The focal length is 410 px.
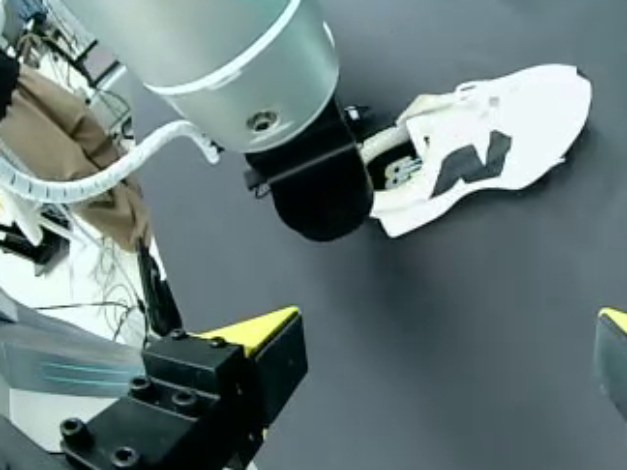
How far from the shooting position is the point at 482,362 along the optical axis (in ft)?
1.275

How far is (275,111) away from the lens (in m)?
0.194

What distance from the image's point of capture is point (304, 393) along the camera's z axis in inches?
18.49

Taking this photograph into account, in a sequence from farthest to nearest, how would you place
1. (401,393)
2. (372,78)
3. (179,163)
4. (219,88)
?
(179,163) → (372,78) → (401,393) → (219,88)

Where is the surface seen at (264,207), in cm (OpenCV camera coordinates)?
(-6.9, -3.5, 55.9)

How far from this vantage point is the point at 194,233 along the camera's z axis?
0.606 m

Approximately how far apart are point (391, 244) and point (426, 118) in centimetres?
15.3

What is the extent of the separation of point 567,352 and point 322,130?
1.081 ft

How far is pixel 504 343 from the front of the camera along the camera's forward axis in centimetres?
38.3

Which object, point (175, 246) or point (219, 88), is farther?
point (175, 246)

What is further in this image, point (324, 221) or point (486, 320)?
point (486, 320)

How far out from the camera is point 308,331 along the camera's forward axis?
19.11 inches

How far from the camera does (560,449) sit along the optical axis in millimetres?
328

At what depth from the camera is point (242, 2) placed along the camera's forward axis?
131mm

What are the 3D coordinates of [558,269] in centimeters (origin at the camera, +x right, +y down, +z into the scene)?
(25.3, 4.5, 37.3)

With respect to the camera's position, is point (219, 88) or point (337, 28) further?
point (337, 28)

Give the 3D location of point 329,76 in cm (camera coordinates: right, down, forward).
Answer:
(0.6, -8.4, 20.7)

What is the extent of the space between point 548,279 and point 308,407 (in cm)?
31.4

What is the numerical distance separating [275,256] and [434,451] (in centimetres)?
30.2

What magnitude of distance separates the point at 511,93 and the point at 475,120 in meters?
0.061

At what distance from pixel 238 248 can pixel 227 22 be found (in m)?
0.443

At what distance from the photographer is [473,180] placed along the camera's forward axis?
1.306 feet

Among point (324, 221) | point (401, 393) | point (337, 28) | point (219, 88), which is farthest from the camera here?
point (337, 28)
